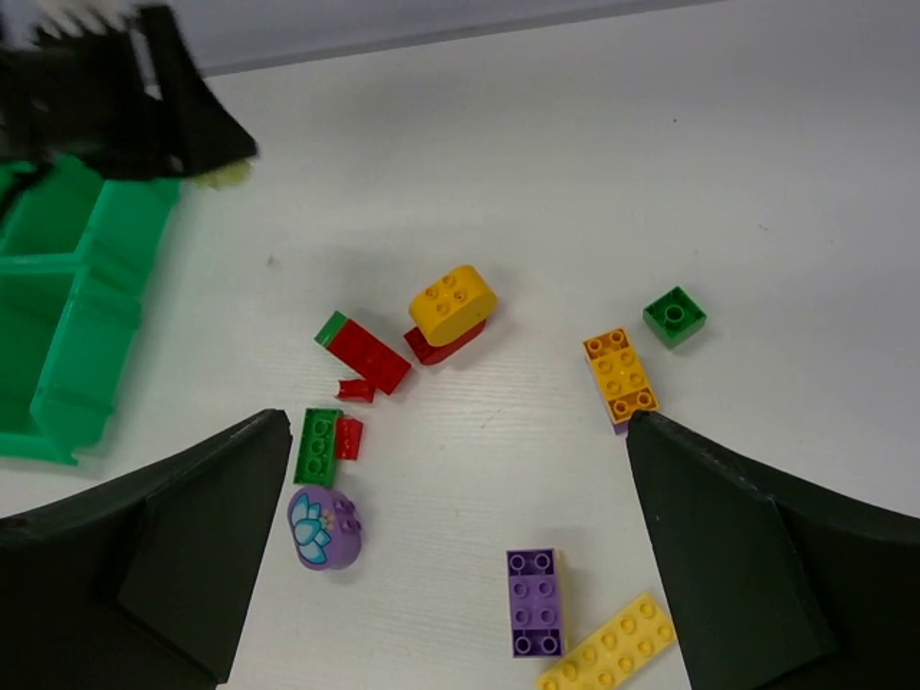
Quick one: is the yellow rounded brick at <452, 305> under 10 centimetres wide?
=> Yes
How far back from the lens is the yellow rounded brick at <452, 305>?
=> 0.418 metres or so.
